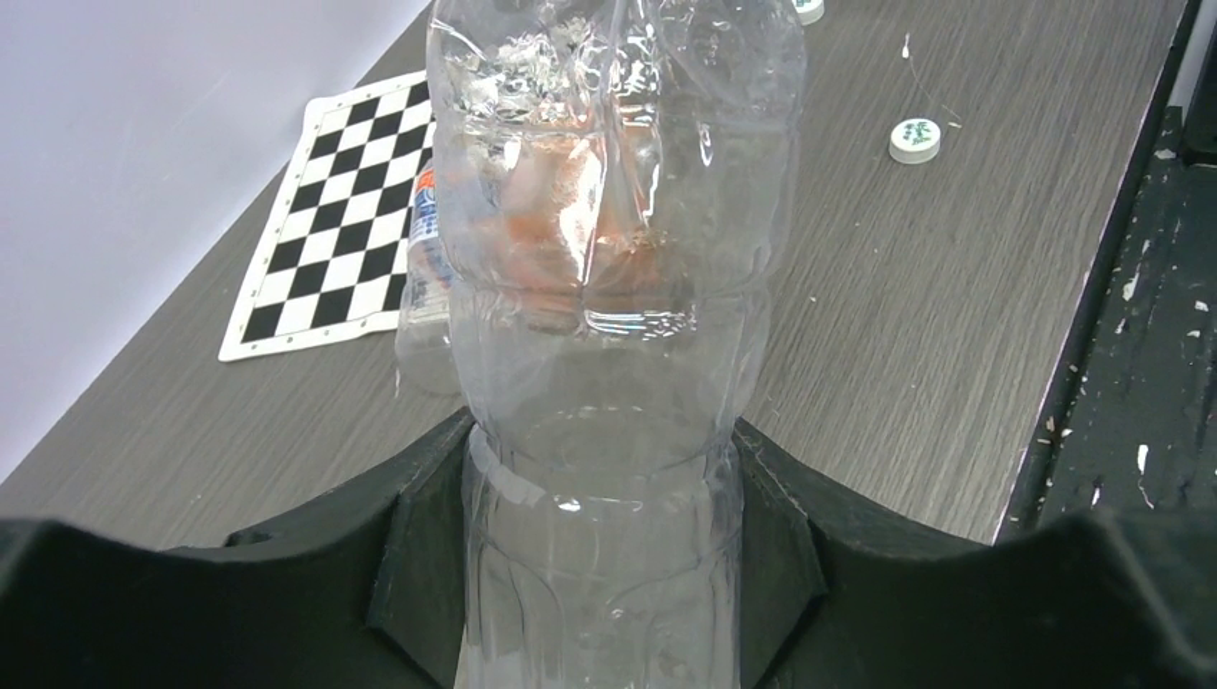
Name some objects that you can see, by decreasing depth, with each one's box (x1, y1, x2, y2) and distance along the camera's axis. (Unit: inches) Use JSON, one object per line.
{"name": "black white checkerboard", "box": [220, 72, 433, 362], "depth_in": 21.5}
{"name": "white round button", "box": [890, 118, 941, 165], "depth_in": 15.6}

